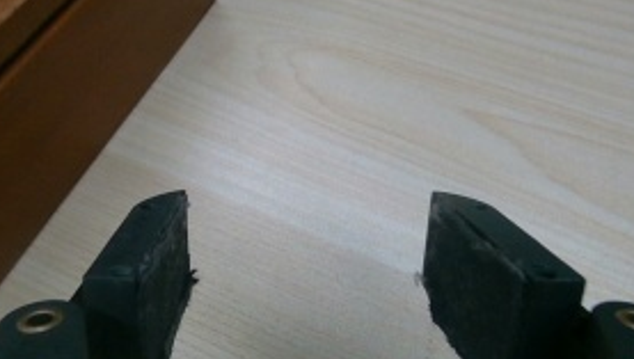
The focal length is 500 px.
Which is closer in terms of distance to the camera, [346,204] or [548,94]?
[346,204]

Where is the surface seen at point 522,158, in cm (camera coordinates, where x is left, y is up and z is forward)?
(-7.0, 0.7, 17.8)

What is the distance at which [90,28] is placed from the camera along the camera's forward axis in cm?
14.3

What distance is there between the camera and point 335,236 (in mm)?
159

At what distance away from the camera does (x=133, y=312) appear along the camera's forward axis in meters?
0.07

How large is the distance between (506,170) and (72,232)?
0.478 ft

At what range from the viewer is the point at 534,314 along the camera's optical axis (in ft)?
0.23

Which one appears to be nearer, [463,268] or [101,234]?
[463,268]

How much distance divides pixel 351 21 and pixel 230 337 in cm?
13.7

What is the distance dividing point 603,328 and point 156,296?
61 millimetres

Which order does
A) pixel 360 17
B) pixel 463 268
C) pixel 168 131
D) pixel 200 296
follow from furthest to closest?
pixel 360 17 → pixel 168 131 → pixel 200 296 → pixel 463 268

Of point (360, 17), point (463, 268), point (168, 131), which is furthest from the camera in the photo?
point (360, 17)

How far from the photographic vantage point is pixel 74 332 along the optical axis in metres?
0.06

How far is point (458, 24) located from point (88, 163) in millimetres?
156

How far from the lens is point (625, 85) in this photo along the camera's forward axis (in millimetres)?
198

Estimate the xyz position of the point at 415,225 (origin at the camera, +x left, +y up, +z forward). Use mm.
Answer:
(-31, -15, 162)

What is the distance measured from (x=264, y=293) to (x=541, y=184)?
0.324ft

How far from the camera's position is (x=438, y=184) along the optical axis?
171mm

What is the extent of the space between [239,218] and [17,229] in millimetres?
68

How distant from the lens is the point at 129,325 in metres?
0.07

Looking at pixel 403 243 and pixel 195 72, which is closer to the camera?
pixel 403 243

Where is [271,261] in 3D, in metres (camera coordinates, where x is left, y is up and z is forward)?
(0.014, -0.026, 0.153)

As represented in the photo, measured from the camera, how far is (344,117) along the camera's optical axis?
184mm
